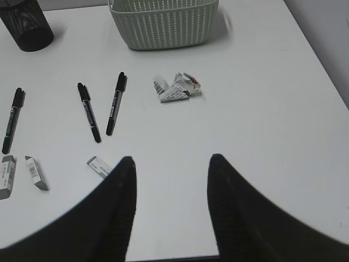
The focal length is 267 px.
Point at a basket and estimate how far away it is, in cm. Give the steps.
Pixel: (164, 24)
Endpoints: (116, 25), (213, 25)
Apparent size = 213 - 116 = 97 px
Actual size: about 17.9 cm
Distance = focal length * actual size / apparent size = 267 * 17.9 / 97 = 49.3 cm
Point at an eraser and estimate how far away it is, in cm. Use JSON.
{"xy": [99, 166], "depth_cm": 36.8}
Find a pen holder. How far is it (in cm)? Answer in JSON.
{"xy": [27, 24], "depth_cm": 54.0}
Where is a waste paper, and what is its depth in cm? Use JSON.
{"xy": [177, 88], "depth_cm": 44.0}
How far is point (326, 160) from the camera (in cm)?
35.7
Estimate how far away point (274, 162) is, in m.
0.36
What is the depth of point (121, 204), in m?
0.09
